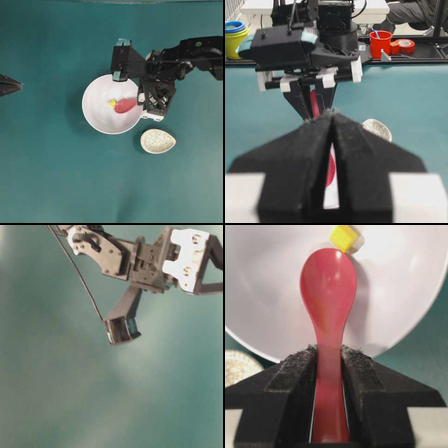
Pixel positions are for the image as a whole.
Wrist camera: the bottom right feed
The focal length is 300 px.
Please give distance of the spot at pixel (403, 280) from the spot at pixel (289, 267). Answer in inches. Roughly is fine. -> Around 3 in.
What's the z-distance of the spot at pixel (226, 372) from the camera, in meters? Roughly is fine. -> Around 0.25 m.
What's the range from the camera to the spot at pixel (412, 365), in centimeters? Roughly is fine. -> Around 24 cm.
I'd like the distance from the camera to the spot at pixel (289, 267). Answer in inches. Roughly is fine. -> Around 9 in.
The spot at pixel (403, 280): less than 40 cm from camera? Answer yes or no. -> Yes.
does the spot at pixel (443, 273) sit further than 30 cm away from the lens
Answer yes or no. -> No.
